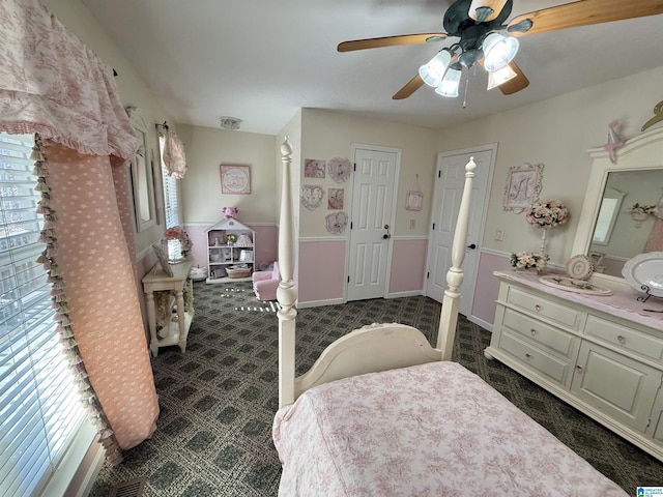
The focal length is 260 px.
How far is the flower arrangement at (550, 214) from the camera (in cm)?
222.3
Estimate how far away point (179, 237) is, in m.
2.578
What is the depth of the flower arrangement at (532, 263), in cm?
224.8
